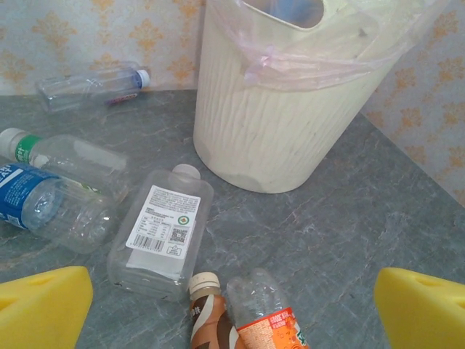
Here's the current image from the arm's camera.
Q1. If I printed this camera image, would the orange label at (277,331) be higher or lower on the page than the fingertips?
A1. In the camera image, the orange label at (277,331) appears lower than the fingertips.

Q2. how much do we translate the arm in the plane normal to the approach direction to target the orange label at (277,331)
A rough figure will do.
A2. 4 centimetres to the right and 17 centimetres down should do it.

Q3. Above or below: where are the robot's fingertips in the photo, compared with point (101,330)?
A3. In the photo, the robot's fingertips are above point (101,330).

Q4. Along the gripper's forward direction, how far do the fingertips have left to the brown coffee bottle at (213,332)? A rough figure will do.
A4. 10 centimetres.

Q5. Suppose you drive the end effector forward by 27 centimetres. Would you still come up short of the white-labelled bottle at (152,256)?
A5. No.

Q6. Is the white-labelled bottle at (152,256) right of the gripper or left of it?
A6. My answer: left.

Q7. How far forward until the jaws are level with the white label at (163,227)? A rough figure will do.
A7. Close to 18 centimetres.

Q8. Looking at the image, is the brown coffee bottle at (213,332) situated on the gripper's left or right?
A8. That's left.

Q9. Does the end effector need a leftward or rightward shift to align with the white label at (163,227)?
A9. Should be left.

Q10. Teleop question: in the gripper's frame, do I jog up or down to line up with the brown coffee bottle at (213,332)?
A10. To aim directly at the brown coffee bottle at (213,332), the end effector must shift, in its own frame, down.

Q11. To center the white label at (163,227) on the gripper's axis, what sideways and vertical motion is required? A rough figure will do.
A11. Aligning the claw with the white label at (163,227) in the tool frame takes 7 centimetres to the left and 11 centimetres down.

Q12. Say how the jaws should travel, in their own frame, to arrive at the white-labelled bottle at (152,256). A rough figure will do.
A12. In the gripper's frame, the offset from the fingertips to the white-labelled bottle at (152,256) is 8 centimetres to the left, 12 centimetres down and 15 centimetres forward.

